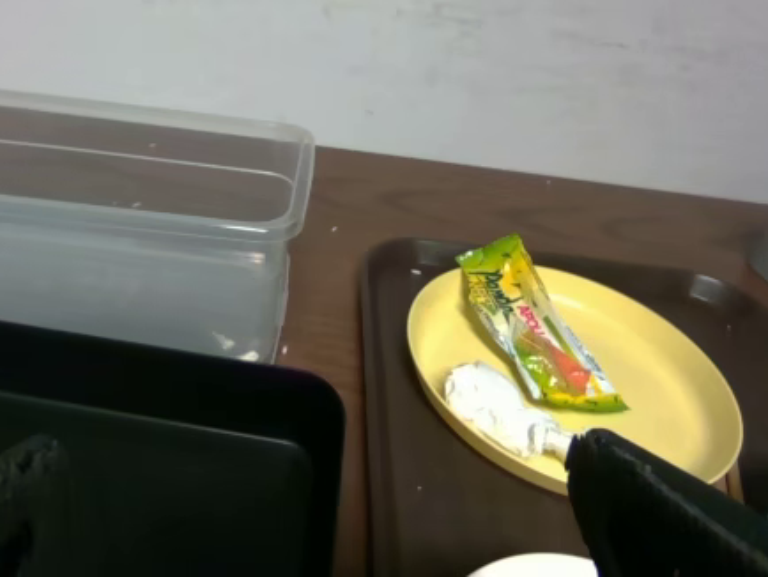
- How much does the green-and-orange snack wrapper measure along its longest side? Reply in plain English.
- My estimate is 121 millimetres.
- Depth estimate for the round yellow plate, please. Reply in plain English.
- 319 millimetres from the camera.
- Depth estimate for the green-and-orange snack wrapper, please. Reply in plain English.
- 323 millimetres.
